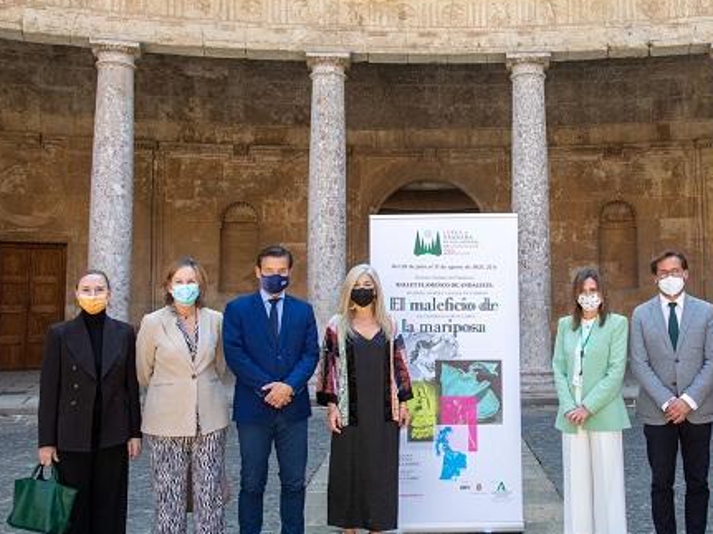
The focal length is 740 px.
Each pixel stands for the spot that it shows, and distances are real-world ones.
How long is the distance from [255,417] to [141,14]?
9.77 meters

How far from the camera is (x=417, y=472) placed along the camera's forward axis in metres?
5.74

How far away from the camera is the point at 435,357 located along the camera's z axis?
18.7 feet

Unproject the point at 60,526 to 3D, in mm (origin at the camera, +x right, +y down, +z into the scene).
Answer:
(-1701, 1509, 4532)

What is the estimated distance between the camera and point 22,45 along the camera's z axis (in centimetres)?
1680

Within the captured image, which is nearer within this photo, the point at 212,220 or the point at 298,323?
the point at 298,323

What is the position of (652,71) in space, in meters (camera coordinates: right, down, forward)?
(6.76, -4.48, 16.32)

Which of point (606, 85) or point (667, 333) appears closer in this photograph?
point (667, 333)

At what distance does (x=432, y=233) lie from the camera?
5.71 metres

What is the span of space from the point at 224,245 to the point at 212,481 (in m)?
13.1

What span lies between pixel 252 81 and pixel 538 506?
1341cm

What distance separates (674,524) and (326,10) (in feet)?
34.4

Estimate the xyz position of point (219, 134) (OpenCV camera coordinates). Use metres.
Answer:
(-3.12, -3.05, 17.64)

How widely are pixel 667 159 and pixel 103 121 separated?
11.9 m

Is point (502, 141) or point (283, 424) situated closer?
point (283, 424)

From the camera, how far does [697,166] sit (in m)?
16.1

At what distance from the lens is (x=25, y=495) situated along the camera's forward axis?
455 cm

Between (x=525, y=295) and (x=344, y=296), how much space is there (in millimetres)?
7654

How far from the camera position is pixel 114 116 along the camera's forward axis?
1248 cm

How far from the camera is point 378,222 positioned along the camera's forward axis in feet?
18.8

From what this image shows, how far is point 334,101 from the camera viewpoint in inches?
500
